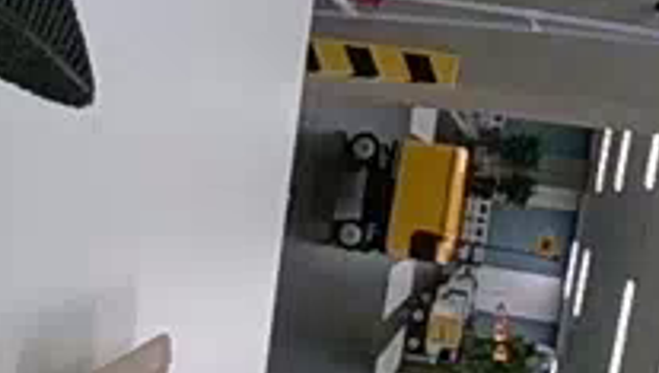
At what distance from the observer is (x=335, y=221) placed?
172.31 inches

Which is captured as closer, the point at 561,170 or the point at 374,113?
the point at 374,113

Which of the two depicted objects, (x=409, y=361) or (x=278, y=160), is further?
(x=409, y=361)

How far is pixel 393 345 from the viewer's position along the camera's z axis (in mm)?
7647

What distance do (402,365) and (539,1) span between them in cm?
716.0

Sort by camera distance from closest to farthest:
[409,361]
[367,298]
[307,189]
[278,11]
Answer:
[278,11] < [307,189] < [367,298] < [409,361]

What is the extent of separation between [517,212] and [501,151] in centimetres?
129.5

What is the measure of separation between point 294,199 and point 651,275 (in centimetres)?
546.0

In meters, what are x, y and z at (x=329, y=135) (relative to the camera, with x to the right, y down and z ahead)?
(0.006, -0.278, 3.950)

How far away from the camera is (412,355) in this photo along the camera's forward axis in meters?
8.95

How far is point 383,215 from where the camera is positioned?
4.42 meters

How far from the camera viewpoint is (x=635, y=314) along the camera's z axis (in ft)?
25.80

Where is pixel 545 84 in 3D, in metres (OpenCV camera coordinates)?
(0.652, -0.303, 2.086)

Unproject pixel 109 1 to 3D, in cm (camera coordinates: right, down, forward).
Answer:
(-11.1, -9.3, 36.4)

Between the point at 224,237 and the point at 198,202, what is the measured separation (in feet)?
0.19

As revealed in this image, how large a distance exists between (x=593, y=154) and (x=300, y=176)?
1118.3 centimetres

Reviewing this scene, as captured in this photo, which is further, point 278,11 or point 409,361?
point 409,361

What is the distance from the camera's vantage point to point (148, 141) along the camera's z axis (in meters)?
0.42

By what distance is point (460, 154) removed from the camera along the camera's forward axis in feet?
13.76

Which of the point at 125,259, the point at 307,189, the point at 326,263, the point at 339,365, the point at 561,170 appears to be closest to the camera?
the point at 125,259

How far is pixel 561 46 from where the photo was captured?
2.08 metres

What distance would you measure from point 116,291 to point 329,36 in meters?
1.92

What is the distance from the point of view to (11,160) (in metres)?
0.31
